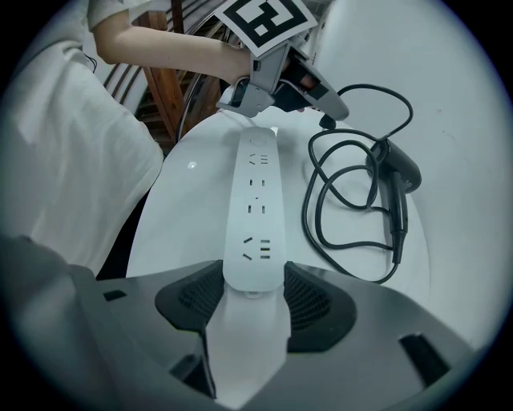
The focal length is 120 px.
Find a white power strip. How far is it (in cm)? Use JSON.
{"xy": [255, 253], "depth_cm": 9.3}
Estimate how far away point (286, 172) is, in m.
0.175
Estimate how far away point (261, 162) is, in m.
0.126
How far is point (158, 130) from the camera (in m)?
1.045
